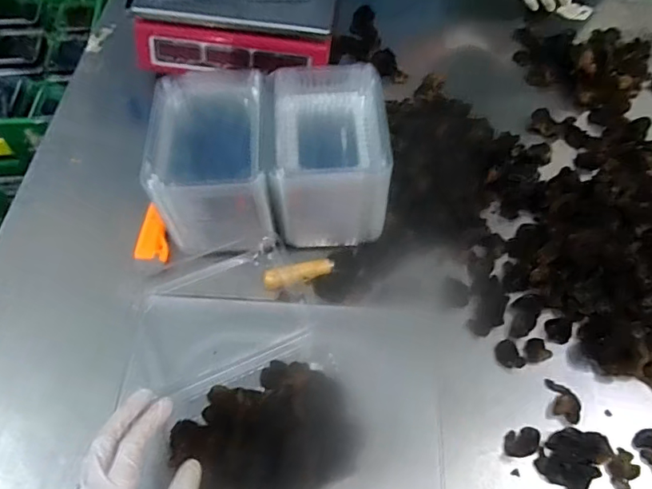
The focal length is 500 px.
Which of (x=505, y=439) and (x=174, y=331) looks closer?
(x=174, y=331)

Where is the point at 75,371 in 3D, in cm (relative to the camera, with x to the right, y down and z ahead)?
(-28.7, 14.6, 57.7)

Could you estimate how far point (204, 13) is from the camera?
0.759 metres

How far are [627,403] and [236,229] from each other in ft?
1.697

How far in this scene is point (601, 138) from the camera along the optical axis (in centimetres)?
80.3

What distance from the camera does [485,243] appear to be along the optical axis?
677 millimetres

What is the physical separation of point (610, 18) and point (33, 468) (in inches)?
51.60

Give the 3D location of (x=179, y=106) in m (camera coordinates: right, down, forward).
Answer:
(-0.179, -0.168, 0.610)

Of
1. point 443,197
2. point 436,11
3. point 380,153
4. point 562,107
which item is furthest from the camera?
point 436,11

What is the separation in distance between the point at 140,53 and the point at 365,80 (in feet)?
1.272

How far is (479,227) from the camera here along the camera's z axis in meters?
0.682

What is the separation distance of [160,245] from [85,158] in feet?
0.629

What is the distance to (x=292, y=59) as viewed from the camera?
2.503ft

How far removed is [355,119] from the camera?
60.9cm

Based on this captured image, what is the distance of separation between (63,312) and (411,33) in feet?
2.782

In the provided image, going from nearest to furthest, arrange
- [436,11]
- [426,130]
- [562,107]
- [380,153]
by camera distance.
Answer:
[380,153]
[426,130]
[562,107]
[436,11]

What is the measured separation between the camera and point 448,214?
2.174ft

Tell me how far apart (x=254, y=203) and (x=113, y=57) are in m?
0.432

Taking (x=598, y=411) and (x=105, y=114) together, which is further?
(x=105, y=114)

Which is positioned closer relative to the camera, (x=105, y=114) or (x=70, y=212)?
(x=70, y=212)

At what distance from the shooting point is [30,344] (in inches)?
23.27

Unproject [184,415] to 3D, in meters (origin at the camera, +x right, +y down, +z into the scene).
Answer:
(-0.125, 0.152, 0.444)

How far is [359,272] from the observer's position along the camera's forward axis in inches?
25.89
